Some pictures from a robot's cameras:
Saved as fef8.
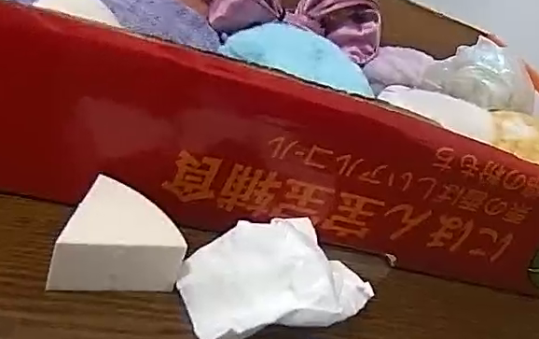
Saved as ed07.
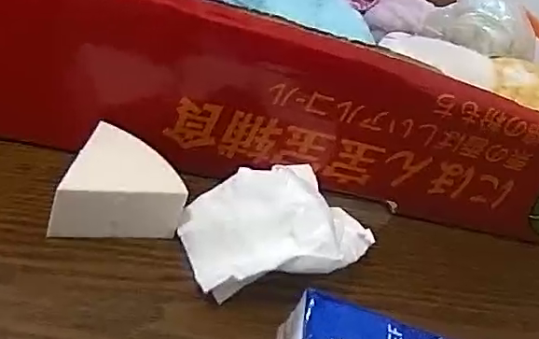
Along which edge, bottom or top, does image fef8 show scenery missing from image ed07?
Top

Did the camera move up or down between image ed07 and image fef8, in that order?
Up

